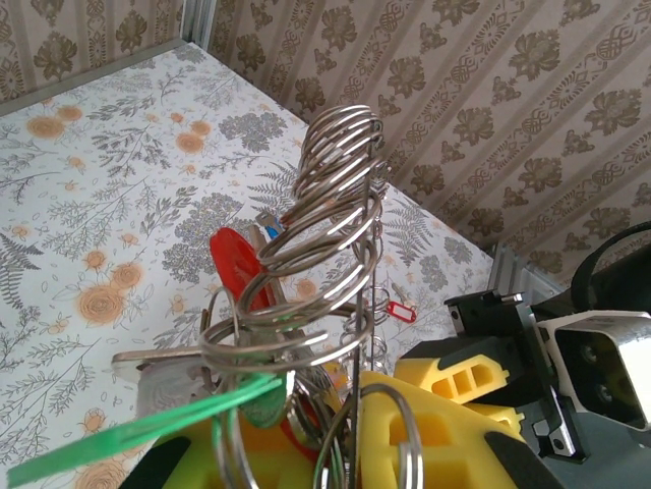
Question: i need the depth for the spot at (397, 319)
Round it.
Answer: roughly 0.57 m

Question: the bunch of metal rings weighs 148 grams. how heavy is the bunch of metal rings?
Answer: 148 grams

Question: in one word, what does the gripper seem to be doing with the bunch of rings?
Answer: holding

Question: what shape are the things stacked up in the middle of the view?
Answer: they're round loops, like rings.

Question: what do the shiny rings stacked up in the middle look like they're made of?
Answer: shiny metal

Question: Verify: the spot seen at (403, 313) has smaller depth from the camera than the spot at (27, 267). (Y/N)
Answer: N

